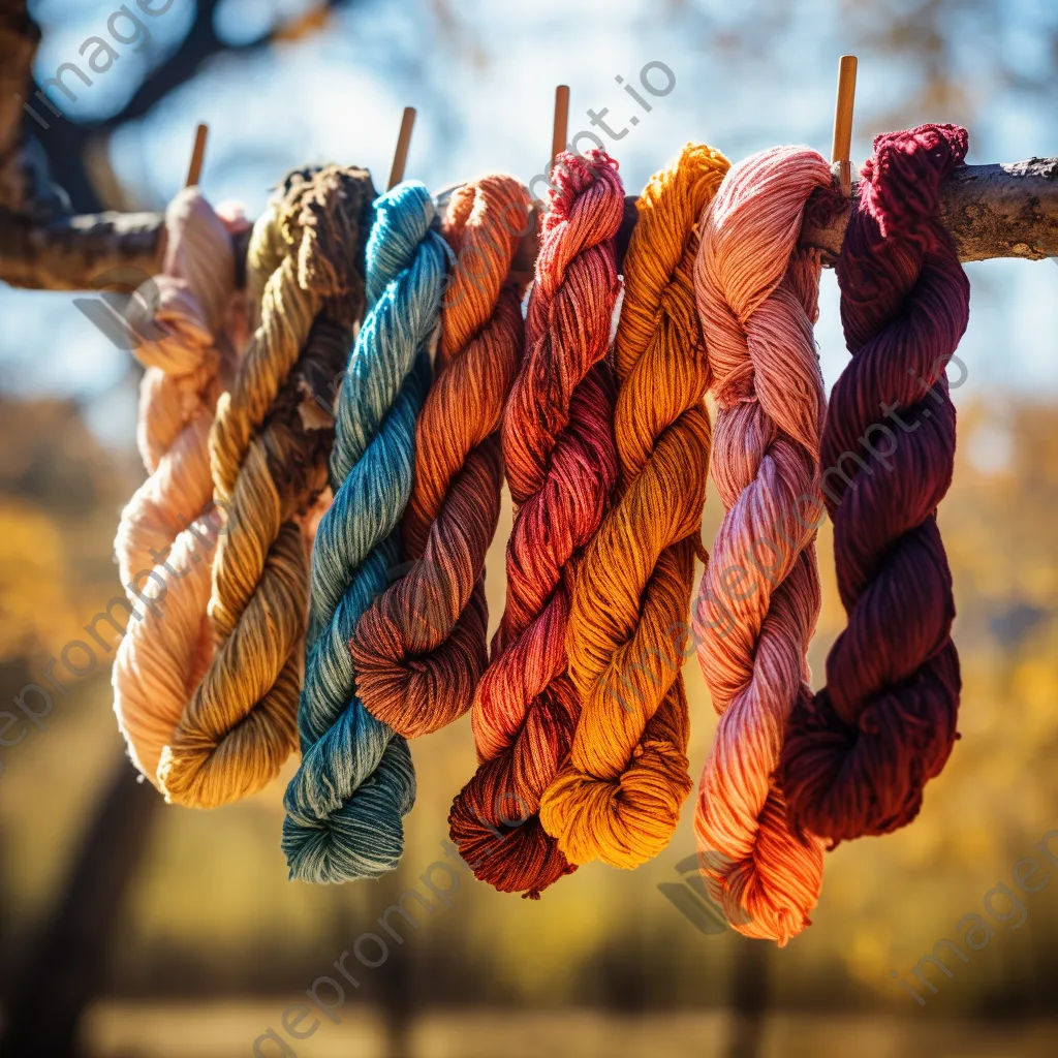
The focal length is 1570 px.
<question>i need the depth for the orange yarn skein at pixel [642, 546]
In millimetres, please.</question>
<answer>about 716 millimetres</answer>
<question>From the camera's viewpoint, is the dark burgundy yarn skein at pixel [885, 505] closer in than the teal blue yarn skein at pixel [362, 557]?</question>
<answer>yep</answer>
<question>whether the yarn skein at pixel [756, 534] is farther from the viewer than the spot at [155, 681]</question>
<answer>nope</answer>
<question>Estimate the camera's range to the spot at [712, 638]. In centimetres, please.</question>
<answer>about 70.4 centimetres</answer>
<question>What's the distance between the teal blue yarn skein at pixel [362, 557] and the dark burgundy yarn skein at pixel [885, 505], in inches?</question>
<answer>about 10.0 inches</answer>
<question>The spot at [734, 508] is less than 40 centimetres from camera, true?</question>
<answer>nope</answer>
